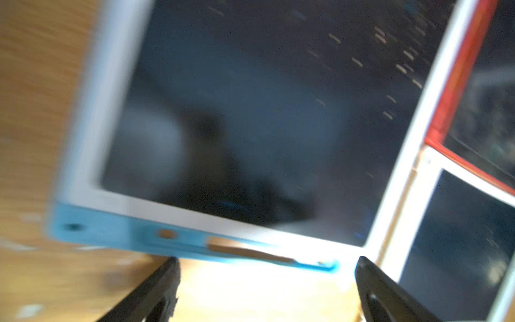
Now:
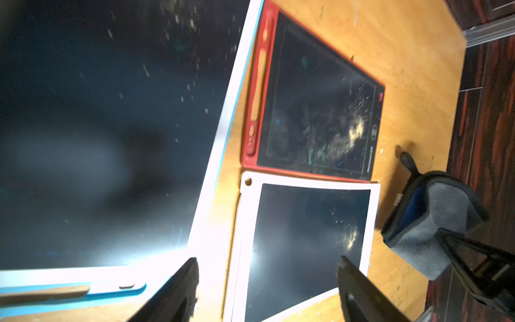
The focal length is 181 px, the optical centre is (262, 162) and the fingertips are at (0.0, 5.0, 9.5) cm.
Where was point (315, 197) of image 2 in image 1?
[481, 204]
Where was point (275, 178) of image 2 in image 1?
[452, 166]
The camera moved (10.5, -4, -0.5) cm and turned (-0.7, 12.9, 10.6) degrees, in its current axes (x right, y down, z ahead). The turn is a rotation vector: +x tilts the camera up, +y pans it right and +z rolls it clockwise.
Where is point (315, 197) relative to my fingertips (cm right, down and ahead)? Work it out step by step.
Match in image 1: (481, 204)
Lens distortion: small
With the camera's turn undone = (481, 204) rotated by (0.7, -12.9, -10.6) degrees = (404, 164)
Shift in x = 404 − 315 = 89 px
Pixels from centre = 404 − 262 = 142 px
Depth = (focal length × move right − pixels from centre × move ahead) / shift = (181 × 10.5 − 142 × (-0.5)) / 89 = (1900.5 − (-71)) / 89 = 1971.5 / 89 = 22.2 cm
Right of the camera ≈ 6.5 cm
Down from the camera ≈ 4.0 cm
From the fingertips = (right, down, depth) − fingertips = (6.5, 4.0, 22.2) − (0.0, 5.0, 9.5) = (6.5, -1.0, 12.7) cm
Would the fingertips close on that exact spot? no
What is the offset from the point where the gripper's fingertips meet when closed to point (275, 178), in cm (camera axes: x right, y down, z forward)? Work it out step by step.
Match in image 1: (452, 166)
Lens distortion: small
With the camera's turn undone = (452, 166) rotated by (0.7, -12.9, -10.6) degrees = (380, 138)
Shift in x = 380 − 275 = 105 px
Pixels from centre = 380 − 262 = 118 px
Depth = (focal length × move right − pixels from centre × move ahead) / shift = (181 × 10.5 − 118 × (-0.5)) / 105 = (1900.5 − (-59)) / 105 = 1959.5 / 105 = 18.7 cm
Right of the camera = (x − centre x) × depth / focal length = (275 − 262) × 18.7 / 181 = 1.3 cm
Down from the camera = (y − centre y) × depth / focal length = (178 − 162) × 18.7 / 181 = 1.7 cm
From the fingertips = (right, down, depth) − fingertips = (1.3, 1.7, 18.7) − (0.0, 5.0, 9.5) = (1.3, -3.3, 9.2) cm
Would the fingertips close on that exact spot? no
